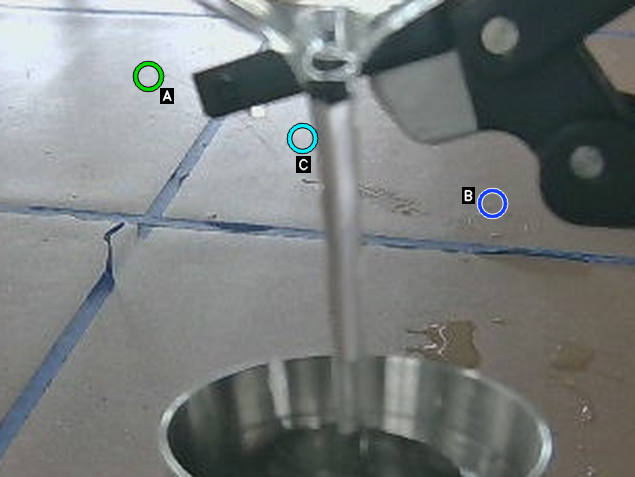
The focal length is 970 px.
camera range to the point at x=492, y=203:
601 millimetres.
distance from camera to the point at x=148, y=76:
796 millimetres.
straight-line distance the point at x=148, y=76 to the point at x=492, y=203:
334 millimetres.
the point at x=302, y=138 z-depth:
686 millimetres.
